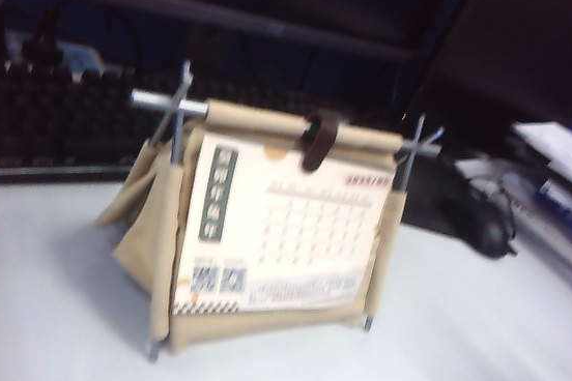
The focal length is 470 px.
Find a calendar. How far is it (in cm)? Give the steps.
Position in the image: (279, 238)
Edge pixels: (267, 309), (298, 151)
Size in the image = sqrt((298 - 267)**2 + (309 - 151)**2) = 161 px
Physical size ~ 11.3 cm
Depth = focal length * physical size / size in the image = 470 * 11.3 / 161 = 33.0 cm
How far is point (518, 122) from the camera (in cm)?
80.0
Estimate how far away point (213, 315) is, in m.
0.313
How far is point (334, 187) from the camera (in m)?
0.335
